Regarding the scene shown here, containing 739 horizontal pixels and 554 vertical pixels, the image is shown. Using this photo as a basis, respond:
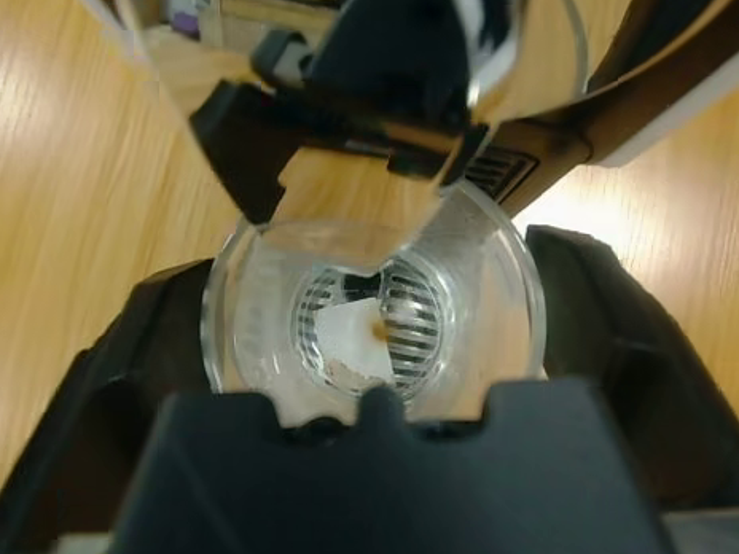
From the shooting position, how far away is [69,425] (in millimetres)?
70

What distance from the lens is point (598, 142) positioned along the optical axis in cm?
8.6

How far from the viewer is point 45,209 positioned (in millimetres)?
211

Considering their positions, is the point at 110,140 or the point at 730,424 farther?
the point at 110,140

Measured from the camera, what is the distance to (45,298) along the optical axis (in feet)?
0.67

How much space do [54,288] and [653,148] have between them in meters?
0.27

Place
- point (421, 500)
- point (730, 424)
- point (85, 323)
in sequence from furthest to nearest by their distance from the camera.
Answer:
point (85, 323), point (730, 424), point (421, 500)

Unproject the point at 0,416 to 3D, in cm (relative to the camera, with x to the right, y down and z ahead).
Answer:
(-15.6, 5.9, 19.9)

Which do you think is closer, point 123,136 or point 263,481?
point 263,481

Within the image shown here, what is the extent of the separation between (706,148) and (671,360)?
0.19 m

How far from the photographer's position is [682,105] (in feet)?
0.23

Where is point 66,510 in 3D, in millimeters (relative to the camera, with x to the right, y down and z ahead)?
(-43, 33, 66)

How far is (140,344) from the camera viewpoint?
0.280 ft

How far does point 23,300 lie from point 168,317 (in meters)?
0.16

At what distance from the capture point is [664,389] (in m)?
0.08

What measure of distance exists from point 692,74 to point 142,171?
20.9 centimetres

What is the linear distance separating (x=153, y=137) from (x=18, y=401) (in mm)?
128

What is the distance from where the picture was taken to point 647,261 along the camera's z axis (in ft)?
0.68

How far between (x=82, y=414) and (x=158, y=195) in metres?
0.16

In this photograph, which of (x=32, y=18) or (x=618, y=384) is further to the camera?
(x=32, y=18)

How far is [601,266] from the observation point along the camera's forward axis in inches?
3.80

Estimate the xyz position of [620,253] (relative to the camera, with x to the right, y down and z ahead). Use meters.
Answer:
(0.111, -0.010, 0.208)

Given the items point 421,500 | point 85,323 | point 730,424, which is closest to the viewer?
point 421,500
